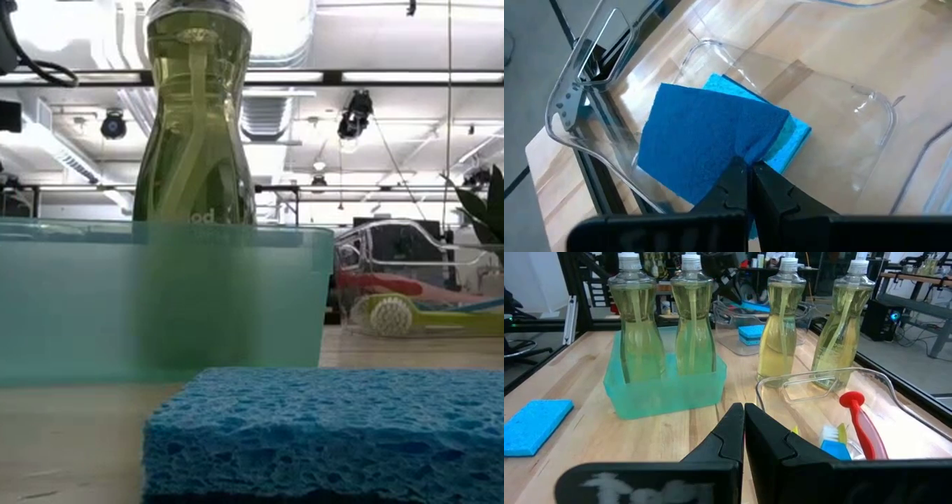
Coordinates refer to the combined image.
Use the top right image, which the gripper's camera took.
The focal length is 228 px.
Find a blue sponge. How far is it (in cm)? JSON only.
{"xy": [703, 143], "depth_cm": 14.8}
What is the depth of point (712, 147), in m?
0.14
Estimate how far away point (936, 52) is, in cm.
19.3
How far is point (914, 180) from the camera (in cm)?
18.1
